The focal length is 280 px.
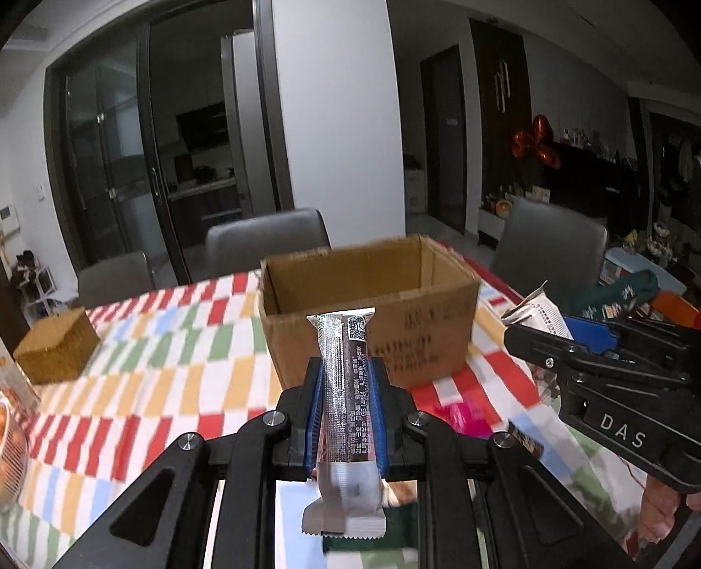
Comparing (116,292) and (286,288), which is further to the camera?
(116,292)

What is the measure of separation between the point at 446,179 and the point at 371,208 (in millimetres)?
2238

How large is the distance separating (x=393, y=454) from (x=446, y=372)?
310mm

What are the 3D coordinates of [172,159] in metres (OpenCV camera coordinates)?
(-2.301, -1.656, 2.875)

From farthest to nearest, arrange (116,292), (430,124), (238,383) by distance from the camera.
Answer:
(430,124)
(116,292)
(238,383)

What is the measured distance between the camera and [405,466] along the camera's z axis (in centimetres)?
6.0

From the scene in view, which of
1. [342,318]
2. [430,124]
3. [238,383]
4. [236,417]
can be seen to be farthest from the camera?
[430,124]

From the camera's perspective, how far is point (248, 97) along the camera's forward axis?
47.44 inches

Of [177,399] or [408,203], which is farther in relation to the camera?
[408,203]

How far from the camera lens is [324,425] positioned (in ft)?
0.33

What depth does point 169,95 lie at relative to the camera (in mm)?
2375

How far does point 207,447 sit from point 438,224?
3.46 metres

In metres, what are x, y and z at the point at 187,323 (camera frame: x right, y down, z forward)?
(-0.344, 0.080, 0.519)

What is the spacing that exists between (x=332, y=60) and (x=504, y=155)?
1.92 metres

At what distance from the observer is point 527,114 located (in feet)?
6.55

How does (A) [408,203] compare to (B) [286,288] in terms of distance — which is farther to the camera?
(A) [408,203]

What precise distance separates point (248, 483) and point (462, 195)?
3.25 meters

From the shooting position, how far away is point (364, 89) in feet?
3.86

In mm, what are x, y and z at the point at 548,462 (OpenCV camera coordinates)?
(226, 198, 212)

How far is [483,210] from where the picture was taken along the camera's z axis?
92.58 inches

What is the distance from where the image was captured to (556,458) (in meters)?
0.21

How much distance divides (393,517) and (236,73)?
1835 millimetres

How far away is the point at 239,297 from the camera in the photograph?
1.961ft
